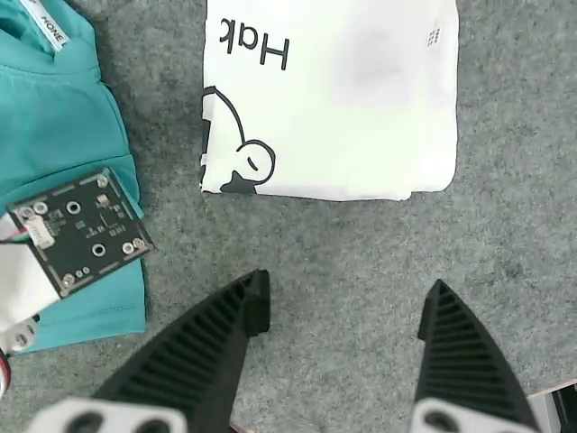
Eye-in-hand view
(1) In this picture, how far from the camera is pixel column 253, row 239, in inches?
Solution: 10.7 inches.
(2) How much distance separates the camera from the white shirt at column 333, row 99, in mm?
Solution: 253 millimeters.
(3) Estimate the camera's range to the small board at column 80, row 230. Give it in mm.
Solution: 152 millimeters.
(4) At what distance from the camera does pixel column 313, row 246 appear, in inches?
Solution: 11.0 inches.
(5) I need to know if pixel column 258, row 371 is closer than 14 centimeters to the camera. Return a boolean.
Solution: False
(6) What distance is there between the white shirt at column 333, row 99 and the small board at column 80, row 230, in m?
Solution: 0.164 meters.
